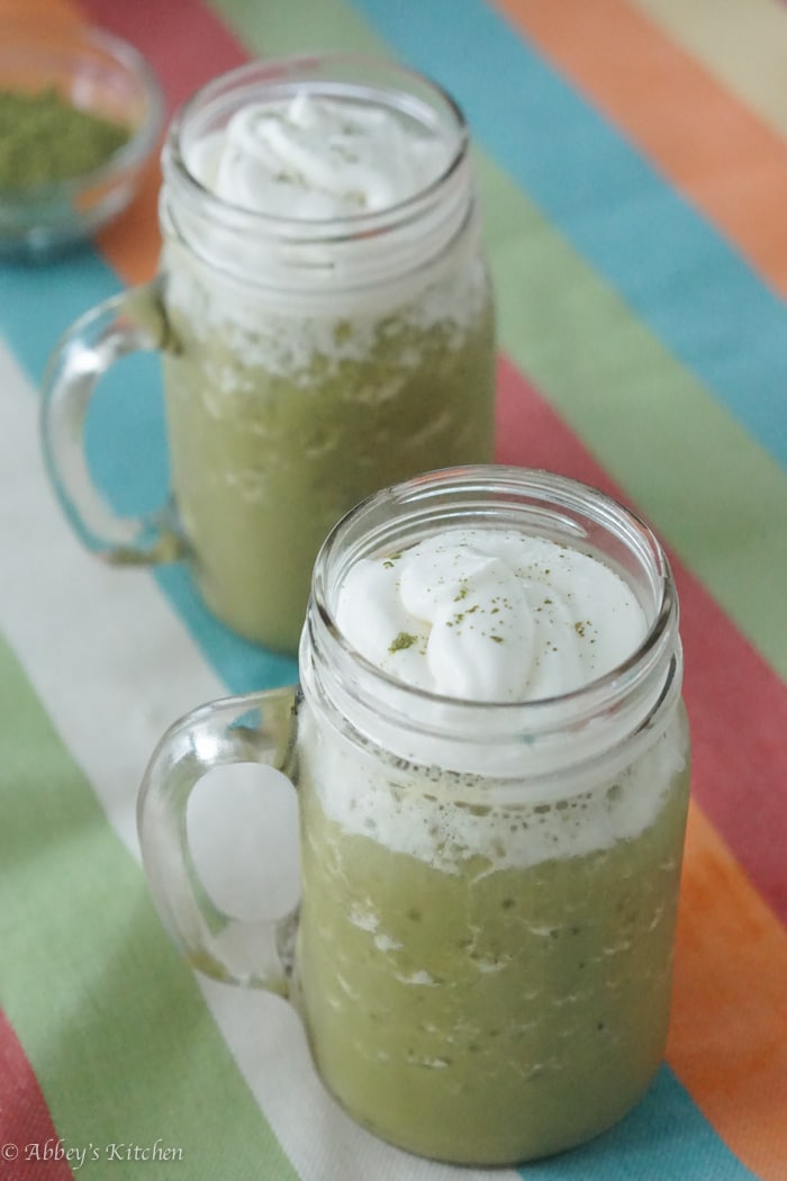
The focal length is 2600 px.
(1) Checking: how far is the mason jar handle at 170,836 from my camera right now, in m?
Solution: The depth is 0.556 metres.
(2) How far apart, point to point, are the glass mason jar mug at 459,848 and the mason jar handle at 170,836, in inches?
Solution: Around 3.3 inches.
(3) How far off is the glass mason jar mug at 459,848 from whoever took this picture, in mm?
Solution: Looks like 497 millimetres.
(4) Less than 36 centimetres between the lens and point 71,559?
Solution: nope
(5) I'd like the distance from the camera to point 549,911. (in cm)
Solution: It's 50.4 centimetres away.
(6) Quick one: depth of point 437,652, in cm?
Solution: Around 50.0 centimetres.
